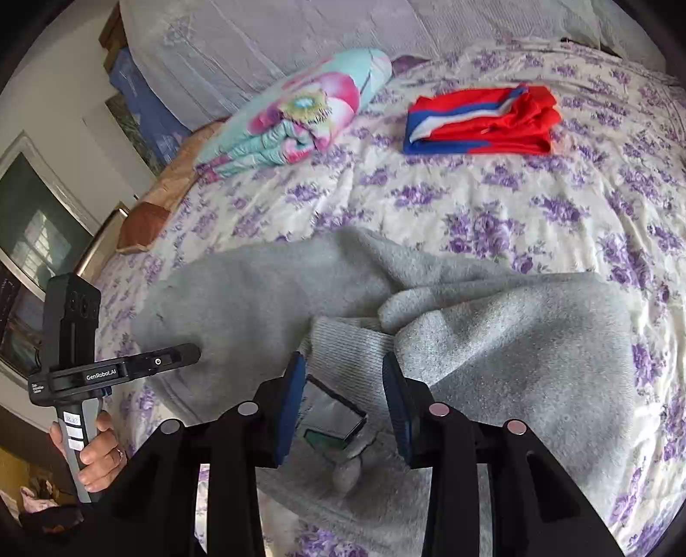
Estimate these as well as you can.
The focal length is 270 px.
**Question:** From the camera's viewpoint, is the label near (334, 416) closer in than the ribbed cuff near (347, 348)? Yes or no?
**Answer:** Yes.

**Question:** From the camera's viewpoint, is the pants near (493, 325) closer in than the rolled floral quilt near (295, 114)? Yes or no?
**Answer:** Yes.

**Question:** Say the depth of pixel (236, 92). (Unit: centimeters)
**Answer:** The depth is 73.8 centimeters.

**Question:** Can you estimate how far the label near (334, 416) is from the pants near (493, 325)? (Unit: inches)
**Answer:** Close to 3.7 inches.

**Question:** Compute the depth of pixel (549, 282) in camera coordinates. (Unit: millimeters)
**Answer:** The depth is 116 millimeters.

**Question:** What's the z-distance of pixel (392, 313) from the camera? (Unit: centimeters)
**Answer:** The depth is 16.4 centimeters.

